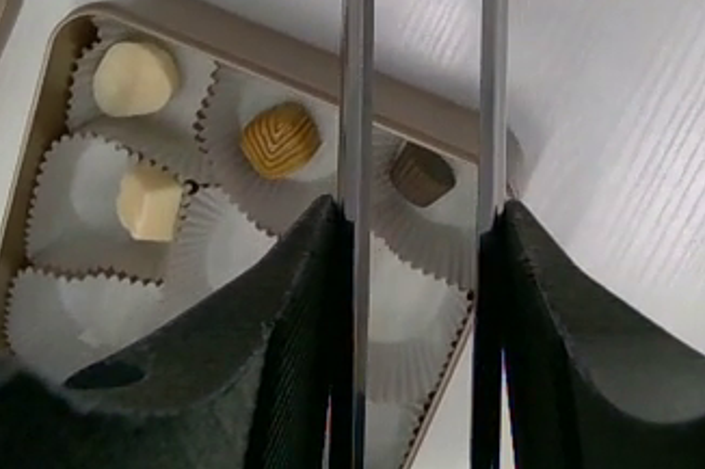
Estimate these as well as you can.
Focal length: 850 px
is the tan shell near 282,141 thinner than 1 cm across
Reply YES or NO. NO
